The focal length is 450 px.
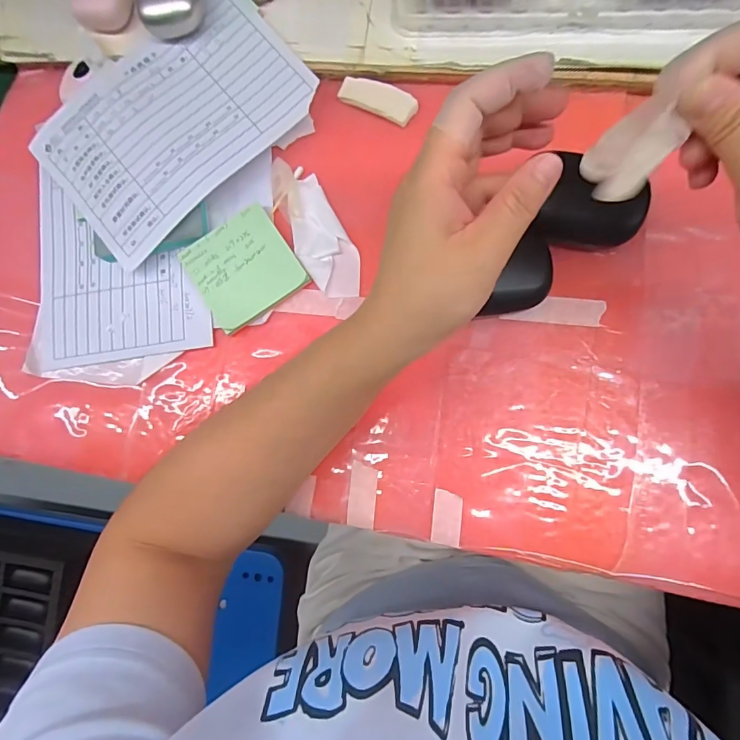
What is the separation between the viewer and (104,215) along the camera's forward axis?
355 millimetres

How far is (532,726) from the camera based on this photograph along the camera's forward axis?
0.206 metres

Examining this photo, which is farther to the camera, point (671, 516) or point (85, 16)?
point (85, 16)

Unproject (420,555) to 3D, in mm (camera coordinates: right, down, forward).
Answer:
(52, 188, 455)

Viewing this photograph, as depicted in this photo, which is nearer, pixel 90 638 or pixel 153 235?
pixel 90 638

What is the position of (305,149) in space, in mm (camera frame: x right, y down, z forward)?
(-52, -178, 360)

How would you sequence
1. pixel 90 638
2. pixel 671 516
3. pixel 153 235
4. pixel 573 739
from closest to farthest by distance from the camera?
pixel 573 739 → pixel 90 638 → pixel 671 516 → pixel 153 235

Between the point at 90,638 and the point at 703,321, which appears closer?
the point at 90,638

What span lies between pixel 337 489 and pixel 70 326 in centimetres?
25.5

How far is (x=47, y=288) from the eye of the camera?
0.373m

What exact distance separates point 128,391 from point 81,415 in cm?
4.6

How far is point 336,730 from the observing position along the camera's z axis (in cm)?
18.4

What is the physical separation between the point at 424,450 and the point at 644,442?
5.84 inches

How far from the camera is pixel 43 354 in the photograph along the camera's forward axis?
1.186 ft

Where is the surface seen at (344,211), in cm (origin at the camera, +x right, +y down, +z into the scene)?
(-2.0, -12.3, 34.7)

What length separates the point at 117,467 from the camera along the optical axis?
0.348 meters

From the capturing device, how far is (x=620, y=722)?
0.196m

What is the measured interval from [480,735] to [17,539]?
1.369m

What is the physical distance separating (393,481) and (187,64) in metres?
0.367

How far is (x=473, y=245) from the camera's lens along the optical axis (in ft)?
0.662

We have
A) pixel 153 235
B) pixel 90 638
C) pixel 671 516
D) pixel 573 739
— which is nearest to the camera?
pixel 573 739

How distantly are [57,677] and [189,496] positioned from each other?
0.316 feet

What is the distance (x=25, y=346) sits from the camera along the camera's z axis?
0.374 meters
